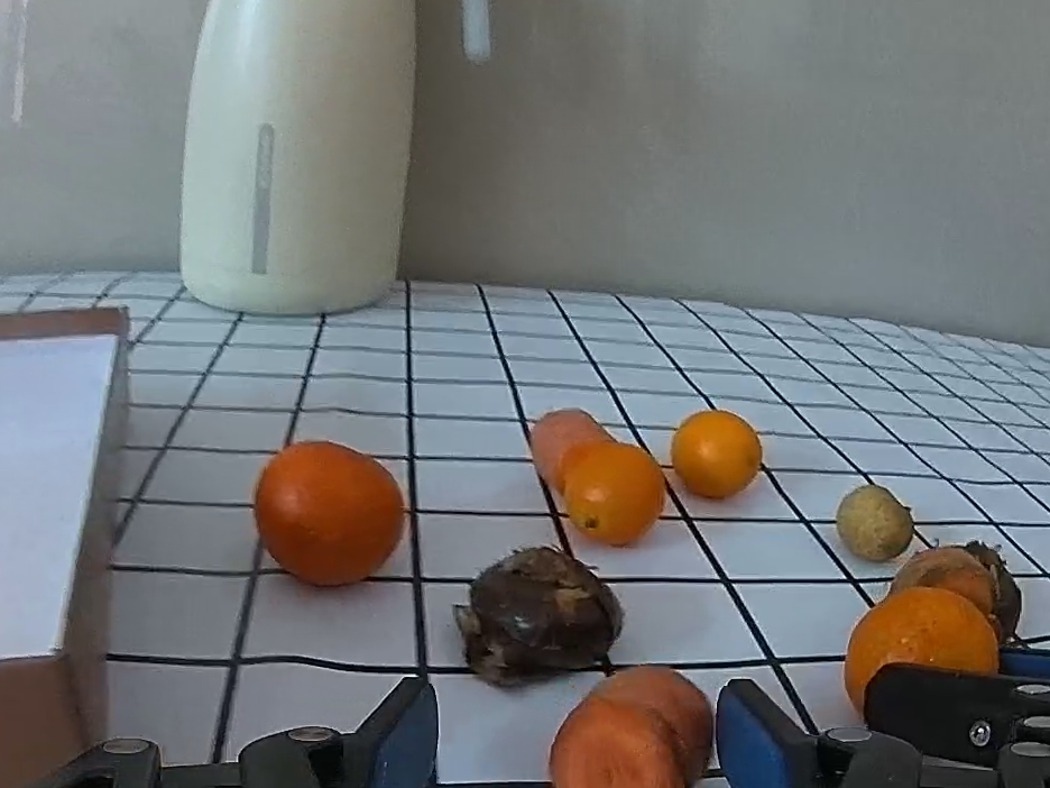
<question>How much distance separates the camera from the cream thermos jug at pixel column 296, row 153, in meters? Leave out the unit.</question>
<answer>0.398</answer>
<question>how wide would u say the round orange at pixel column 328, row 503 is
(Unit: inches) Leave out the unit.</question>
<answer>1.6</answer>
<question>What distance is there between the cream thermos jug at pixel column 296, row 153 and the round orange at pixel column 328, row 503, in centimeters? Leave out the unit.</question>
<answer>27.3</answer>
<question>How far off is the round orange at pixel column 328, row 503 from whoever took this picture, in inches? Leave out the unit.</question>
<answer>8.4</answer>
